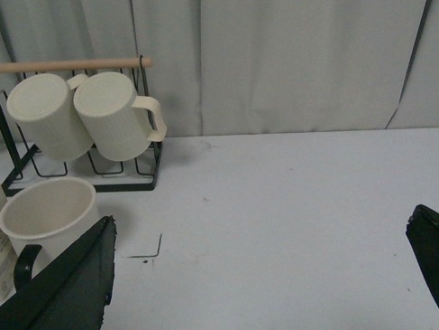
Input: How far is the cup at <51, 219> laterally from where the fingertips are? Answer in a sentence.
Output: Seen from the wrist camera, the cup at <51, 219> is offset from the fingertips by 20.5 cm to the left.
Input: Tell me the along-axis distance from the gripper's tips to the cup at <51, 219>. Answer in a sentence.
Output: The remaining forward travel before the fingers are even with the cup at <51, 219> is 23.9 cm.
